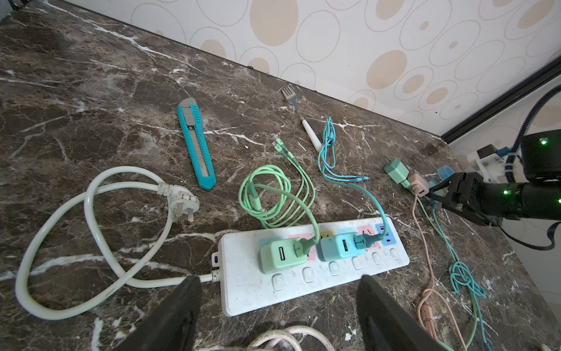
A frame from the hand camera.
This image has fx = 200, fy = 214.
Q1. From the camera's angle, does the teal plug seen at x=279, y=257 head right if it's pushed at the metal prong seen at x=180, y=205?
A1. No

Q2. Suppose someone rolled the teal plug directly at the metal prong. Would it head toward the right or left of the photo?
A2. Left

